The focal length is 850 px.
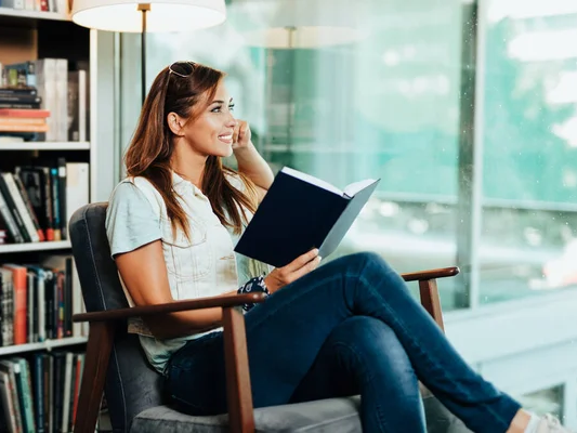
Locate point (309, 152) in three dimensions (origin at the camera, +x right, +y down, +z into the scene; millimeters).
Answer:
(63, -197, 2615)

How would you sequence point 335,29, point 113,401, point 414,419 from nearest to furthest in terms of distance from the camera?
1. point 414,419
2. point 113,401
3. point 335,29

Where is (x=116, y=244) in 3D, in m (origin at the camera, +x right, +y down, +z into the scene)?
(-0.37, 0.06, 1.83)

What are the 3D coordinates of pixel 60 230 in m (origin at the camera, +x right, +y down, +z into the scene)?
(-0.74, 0.04, 2.75)

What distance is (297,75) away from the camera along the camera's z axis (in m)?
2.58

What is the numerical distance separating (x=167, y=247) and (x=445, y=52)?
46.1 inches

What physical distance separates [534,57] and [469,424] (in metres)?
1.29

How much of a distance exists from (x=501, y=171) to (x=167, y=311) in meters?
1.33

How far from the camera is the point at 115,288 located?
1.96 meters

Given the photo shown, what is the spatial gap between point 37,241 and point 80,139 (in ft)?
1.18

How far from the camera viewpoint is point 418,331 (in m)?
1.68

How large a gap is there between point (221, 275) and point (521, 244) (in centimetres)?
108

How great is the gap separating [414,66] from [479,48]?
0.21m

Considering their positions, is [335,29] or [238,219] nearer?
[238,219]

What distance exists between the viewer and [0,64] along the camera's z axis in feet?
8.96

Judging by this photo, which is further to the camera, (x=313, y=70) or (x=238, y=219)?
(x=313, y=70)

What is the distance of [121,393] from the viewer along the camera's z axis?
6.22 feet

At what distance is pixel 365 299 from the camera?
1.72 meters

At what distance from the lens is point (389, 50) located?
8.47 feet

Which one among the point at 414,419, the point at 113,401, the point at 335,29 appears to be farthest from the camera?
the point at 335,29

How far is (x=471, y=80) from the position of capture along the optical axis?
2623mm

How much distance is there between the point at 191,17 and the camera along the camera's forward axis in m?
2.64

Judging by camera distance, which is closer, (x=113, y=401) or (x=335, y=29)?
(x=113, y=401)
